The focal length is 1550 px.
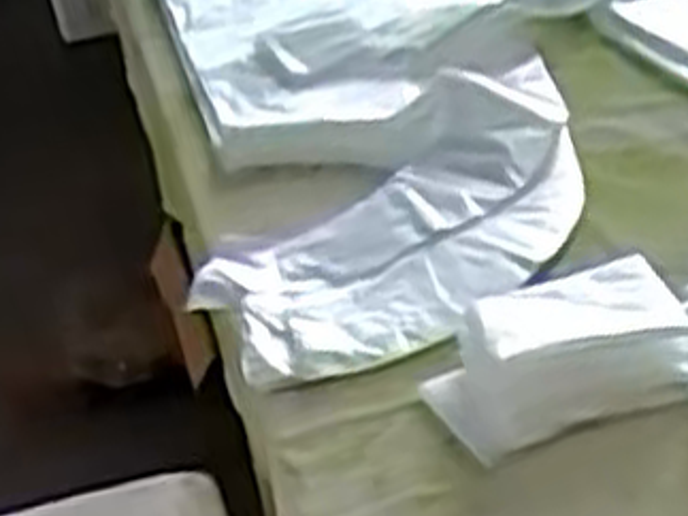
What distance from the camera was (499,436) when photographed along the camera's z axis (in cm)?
62.8

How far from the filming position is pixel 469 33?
0.984 meters

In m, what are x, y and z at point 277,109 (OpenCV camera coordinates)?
(-0.039, -0.091, 0.978)

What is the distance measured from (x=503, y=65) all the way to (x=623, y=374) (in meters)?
0.416

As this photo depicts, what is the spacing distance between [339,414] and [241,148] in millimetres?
263

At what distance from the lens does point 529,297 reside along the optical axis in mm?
662

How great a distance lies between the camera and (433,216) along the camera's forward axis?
0.795 meters

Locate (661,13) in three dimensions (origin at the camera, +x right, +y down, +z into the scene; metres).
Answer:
(0.210, -0.162, 1.019)

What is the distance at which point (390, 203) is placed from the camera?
819mm

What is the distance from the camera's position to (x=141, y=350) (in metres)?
1.845

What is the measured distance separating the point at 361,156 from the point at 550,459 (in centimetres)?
32.1

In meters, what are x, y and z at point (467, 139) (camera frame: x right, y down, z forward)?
(0.067, -0.064, 0.843)

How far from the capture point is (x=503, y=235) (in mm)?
789

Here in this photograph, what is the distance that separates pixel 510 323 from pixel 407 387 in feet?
0.239

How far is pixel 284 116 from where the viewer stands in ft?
3.189

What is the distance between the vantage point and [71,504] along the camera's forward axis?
767 millimetres
